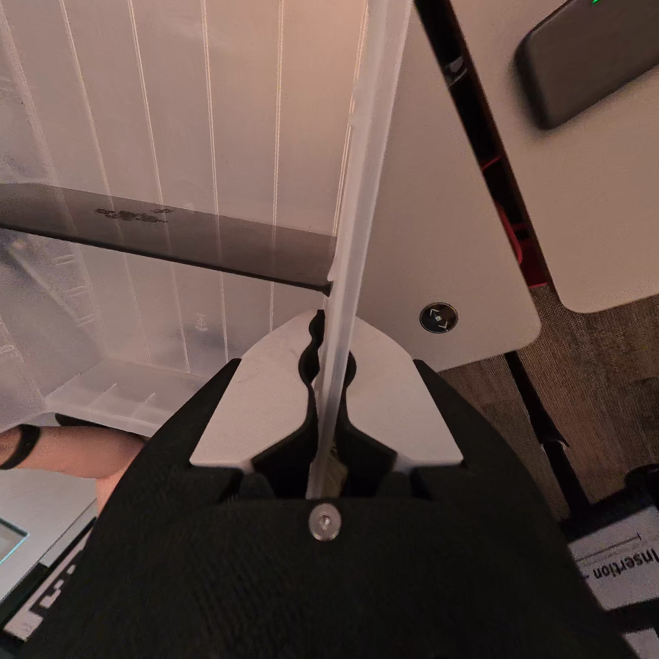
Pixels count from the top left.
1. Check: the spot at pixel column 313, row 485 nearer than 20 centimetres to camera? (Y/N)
Y
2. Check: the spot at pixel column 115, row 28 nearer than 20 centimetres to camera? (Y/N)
Y
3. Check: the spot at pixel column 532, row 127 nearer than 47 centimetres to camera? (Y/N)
Y
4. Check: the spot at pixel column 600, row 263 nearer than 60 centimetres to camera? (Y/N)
Y
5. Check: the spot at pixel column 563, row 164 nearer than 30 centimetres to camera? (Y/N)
Y
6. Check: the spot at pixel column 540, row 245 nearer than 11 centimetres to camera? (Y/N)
N
